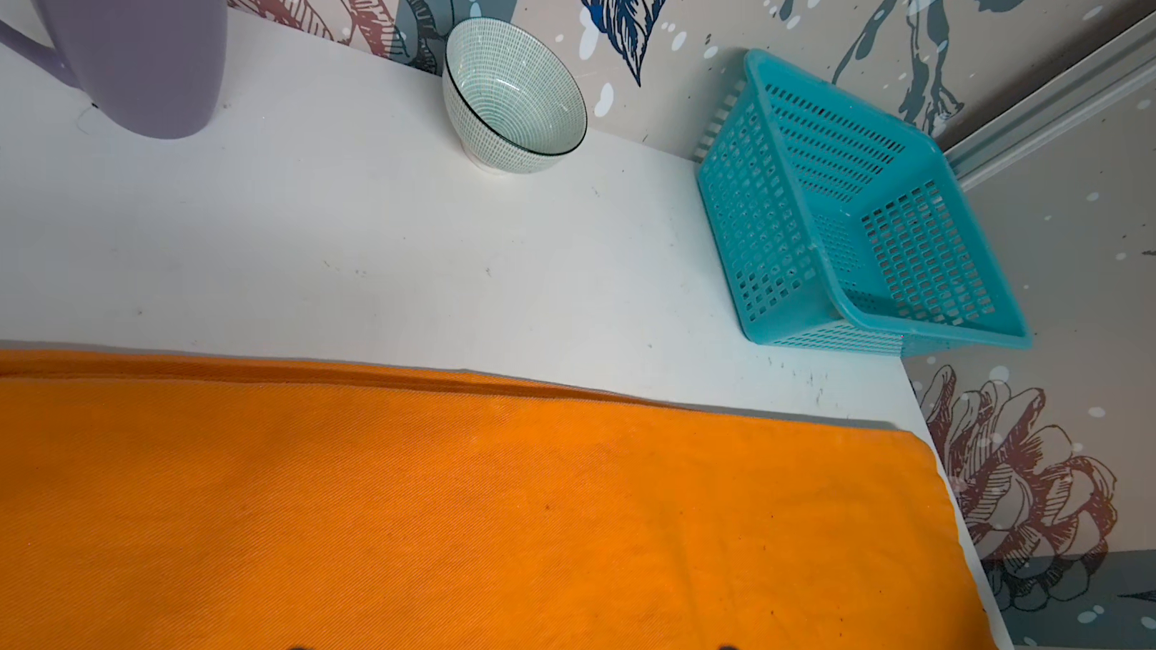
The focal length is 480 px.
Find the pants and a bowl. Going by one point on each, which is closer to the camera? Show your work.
Pants: pixel (360, 568), depth ≈ 23.3 cm
Bowl: pixel (516, 100), depth ≈ 38.0 cm
Comparison: 23.3 < 38.0
Closer to the camera: pants
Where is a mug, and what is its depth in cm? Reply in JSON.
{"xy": [137, 48], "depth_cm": 22.0}
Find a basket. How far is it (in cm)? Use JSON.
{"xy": [843, 234], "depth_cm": 60.4}
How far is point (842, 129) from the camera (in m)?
0.516
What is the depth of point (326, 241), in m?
0.299
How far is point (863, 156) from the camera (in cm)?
55.6
